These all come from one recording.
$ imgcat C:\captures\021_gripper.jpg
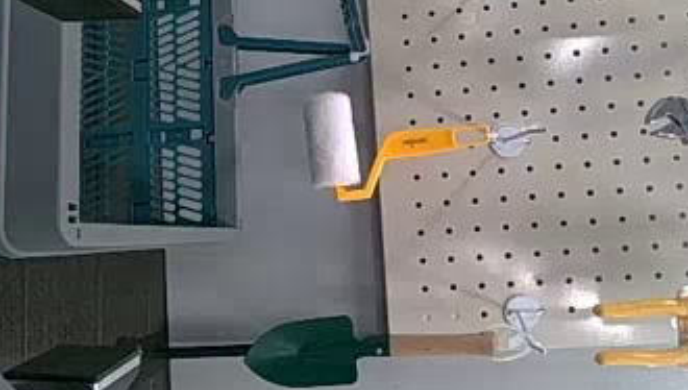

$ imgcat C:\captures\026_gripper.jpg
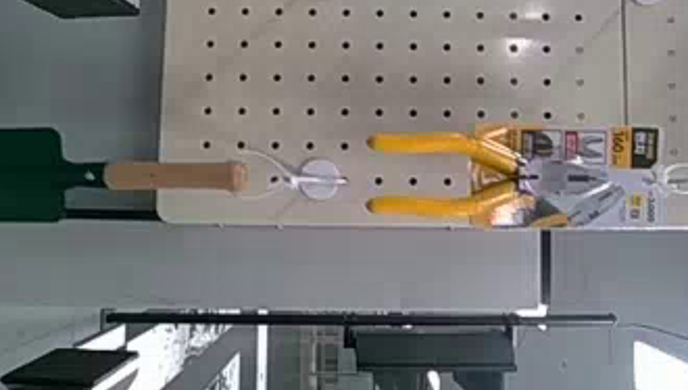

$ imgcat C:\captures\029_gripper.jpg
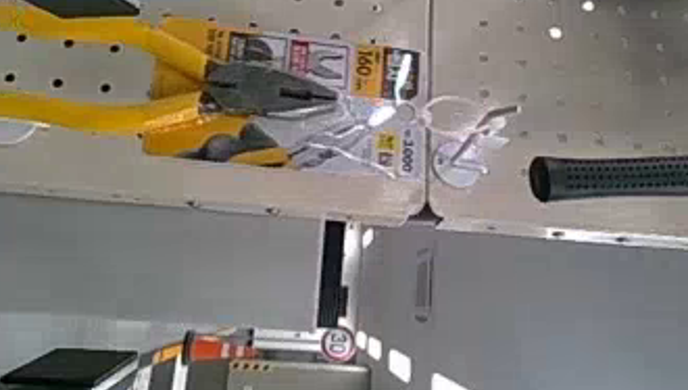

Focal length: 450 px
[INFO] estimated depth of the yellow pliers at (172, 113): 0.205 metres
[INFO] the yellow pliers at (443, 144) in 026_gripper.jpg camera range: 0.287 metres
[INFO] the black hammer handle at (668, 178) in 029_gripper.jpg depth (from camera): 0.230 metres
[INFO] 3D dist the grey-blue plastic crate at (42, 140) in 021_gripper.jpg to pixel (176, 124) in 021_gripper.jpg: 0.208 metres
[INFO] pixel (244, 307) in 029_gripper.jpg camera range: 0.299 metres
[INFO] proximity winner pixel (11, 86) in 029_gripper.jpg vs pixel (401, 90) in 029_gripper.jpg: pixel (401, 90) in 029_gripper.jpg
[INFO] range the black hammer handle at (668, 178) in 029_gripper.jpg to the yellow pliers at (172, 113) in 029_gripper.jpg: 0.252 metres
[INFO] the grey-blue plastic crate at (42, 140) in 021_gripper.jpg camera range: 0.170 metres
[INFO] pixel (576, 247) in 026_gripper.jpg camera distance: 1.868 metres
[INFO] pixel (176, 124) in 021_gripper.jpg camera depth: 0.373 metres
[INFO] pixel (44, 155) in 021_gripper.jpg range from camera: 0.170 metres
